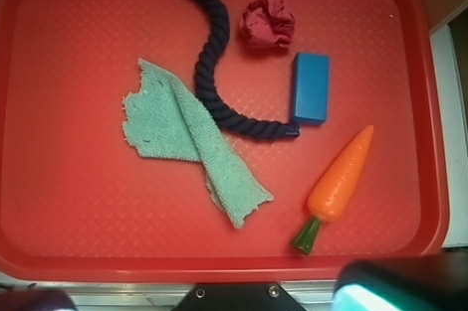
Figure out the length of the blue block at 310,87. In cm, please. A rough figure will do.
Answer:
I make the blue block at 310,87 about 7 centimeters.
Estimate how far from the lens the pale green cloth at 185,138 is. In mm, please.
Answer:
Depth: 304 millimeters.
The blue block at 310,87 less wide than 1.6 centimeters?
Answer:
no
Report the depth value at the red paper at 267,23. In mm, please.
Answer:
302 millimeters, roughly.
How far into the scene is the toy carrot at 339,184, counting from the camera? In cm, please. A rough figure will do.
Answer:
29 centimeters from the camera.
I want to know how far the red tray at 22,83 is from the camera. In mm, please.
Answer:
Around 311 millimeters.
